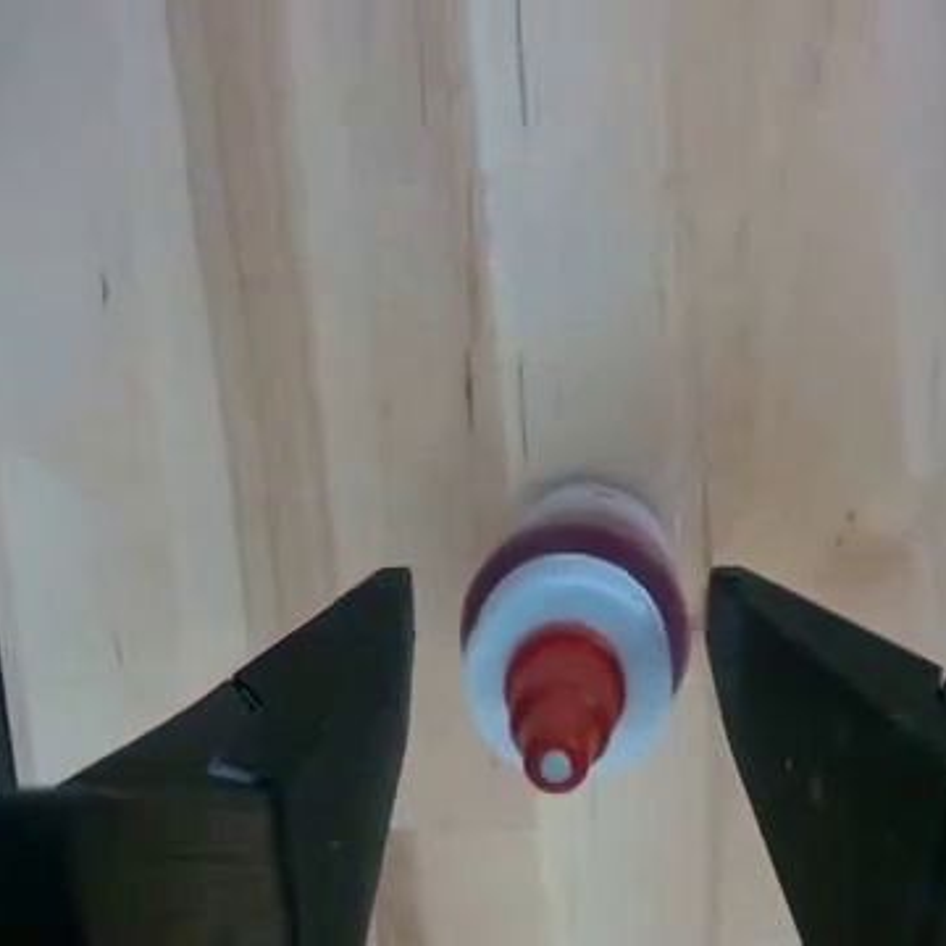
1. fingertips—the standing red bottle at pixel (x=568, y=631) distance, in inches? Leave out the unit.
0.5
